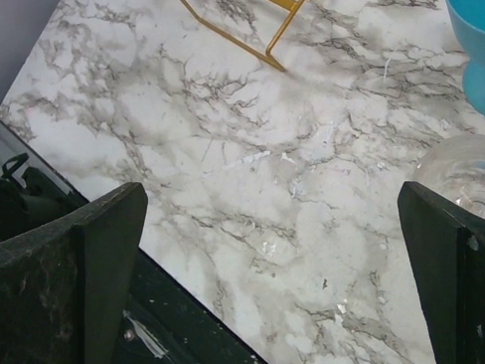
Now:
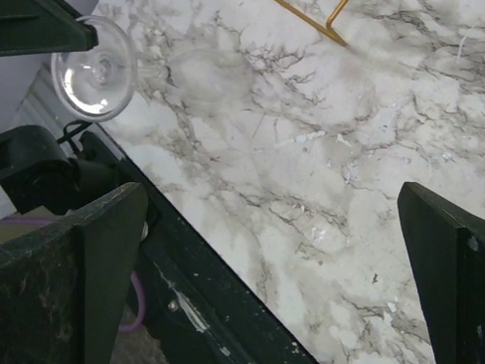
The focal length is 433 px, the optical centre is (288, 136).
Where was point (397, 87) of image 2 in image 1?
[333, 106]
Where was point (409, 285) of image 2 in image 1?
[356, 287]
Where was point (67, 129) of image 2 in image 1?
[6, 167]
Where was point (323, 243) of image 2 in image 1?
[275, 255]
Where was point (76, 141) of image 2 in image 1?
[17, 178]
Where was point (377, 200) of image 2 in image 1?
[322, 211]
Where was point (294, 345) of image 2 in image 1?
[253, 358]
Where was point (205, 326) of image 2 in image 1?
[163, 351]
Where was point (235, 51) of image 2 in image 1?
[180, 80]
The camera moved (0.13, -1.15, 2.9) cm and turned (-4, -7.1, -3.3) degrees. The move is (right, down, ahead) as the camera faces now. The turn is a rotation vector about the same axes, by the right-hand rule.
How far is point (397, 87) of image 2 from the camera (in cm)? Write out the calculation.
Match in image 1: (333, 106)
Lens distortion: small
Without the rotation = (333, 106) rotated by (4, 7.1, 3.3) degrees = (391, 79)
Disparity in y = 79 - 87 = -8 px, too small to triangulate
Depth ≈ 40.0 cm
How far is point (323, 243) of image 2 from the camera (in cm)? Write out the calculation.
Match in image 1: (275, 255)
Lens distortion: small
Without the rotation = (275, 255) rotated by (4, 7.1, 3.3) degrees = (323, 224)
Disparity in y = 224 - 243 = -19 px
Pixels from centre = 224 - 136 = 88 px
Depth = (focal length · move down - pixels from centre · move ahead) / disparity = (433 · (-1.15) - 88 · 2.9) / (-19) = (-497.95 - 255.2) / (-19) = -753.15 / (-19) = 39.6 cm
